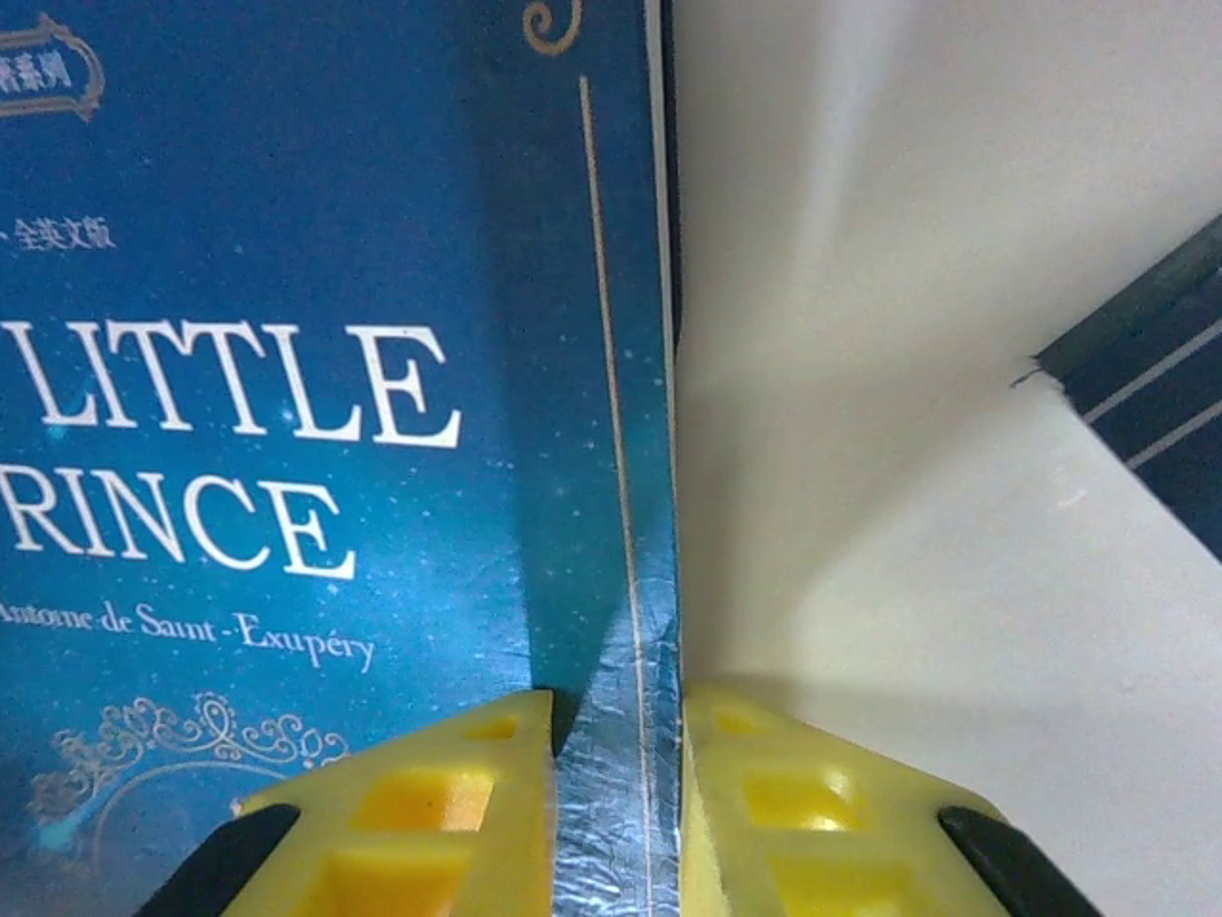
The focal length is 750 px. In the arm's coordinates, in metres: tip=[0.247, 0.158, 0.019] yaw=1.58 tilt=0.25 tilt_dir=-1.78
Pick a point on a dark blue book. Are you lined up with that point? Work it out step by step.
Dark blue book: at (287, 383)
Going straight down, the gripper lands at: (617, 727)
Gap right in the picture ≈ -0.033 m
Gap up in the picture ≈ 0.045 m
Picture right, in the arm's axes = (cos(yaw), sin(yaw)) = (cos(1.58), sin(1.58)) = (-0.009, 1.000)
Picture up, in the arm's axes = (-sin(yaw), cos(yaw)) = (-1.000, -0.009)
Move = gap right × picture right + gap up × picture up = -0.033 × (-0.009, 1.000) + 0.045 × (-1.000, -0.009) = (-0.045, -0.033) m
New position = tip + move = (0.247, 0.158) + (-0.045, -0.033) = (0.202, 0.125) m
Distance to move = √((-0.045)² + (-0.033)²) = 0.056 m
Lined up (within 0.02 m)? 0.056 ≥ 0.02, so no
